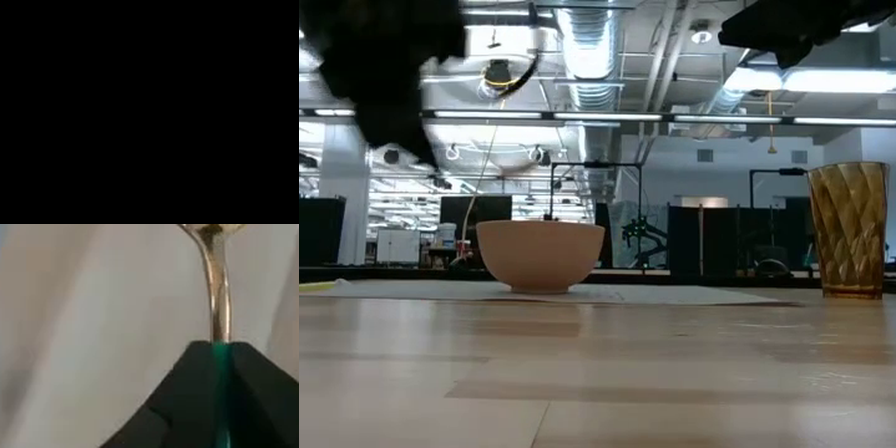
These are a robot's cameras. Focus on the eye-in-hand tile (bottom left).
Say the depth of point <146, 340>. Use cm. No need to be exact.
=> 21 centimeters.
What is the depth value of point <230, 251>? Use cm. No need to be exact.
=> 22 centimeters.
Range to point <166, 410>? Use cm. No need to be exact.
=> 7 centimeters.
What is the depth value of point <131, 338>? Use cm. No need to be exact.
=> 21 centimeters.
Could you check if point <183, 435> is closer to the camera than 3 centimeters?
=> Nope.
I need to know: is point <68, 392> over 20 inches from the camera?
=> Nope.
